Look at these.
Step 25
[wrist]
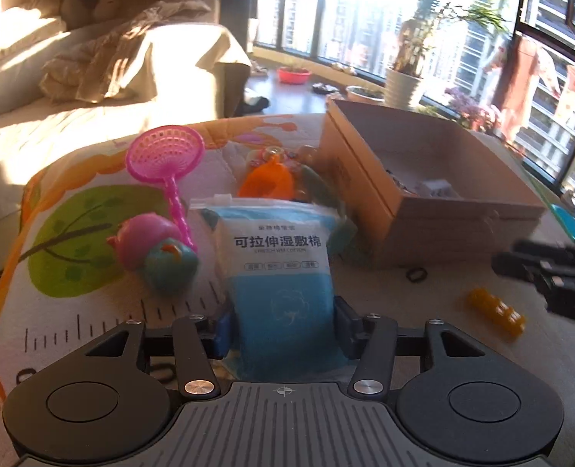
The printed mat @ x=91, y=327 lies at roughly 146 millimeters from the camera.
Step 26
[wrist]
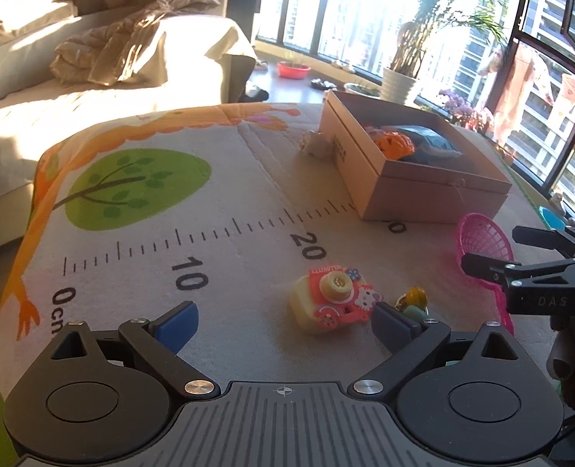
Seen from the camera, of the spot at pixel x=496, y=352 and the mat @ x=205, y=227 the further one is the mat @ x=205, y=227.
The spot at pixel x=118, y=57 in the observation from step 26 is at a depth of 619 millimeters.
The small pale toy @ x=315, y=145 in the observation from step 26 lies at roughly 338 millimeters from the camera.
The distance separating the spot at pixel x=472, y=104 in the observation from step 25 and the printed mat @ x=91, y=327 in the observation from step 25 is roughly 1935 millimeters.
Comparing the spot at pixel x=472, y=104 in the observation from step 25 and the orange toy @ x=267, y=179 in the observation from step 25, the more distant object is the spot at pixel x=472, y=104 in the observation from step 25.
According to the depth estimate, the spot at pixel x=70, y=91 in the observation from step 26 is 646 millimeters from the camera.
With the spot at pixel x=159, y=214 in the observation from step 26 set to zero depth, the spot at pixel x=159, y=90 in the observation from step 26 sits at 486 millimeters.
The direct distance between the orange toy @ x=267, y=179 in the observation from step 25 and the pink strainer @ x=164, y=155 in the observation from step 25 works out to 103 millimeters.
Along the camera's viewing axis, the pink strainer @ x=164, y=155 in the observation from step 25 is 245 millimeters out.
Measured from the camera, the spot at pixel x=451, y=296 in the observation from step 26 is 220 millimeters away.
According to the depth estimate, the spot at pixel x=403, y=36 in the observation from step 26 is 1581 millimeters from the camera.
